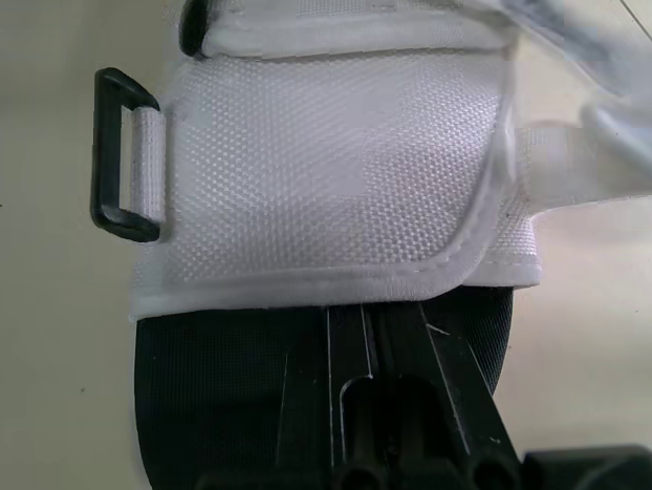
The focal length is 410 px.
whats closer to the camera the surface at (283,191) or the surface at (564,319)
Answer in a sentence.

The surface at (283,191) is closest.

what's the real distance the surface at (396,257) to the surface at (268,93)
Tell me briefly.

Around 44 millimetres, point to point.

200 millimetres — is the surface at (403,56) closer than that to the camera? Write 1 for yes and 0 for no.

1

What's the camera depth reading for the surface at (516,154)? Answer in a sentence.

It's roughly 86 millimetres from the lens.

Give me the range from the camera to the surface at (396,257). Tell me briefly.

75 millimetres or so.

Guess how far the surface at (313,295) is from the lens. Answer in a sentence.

The depth is 75 millimetres.

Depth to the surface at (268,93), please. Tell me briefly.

86 millimetres, roughly.

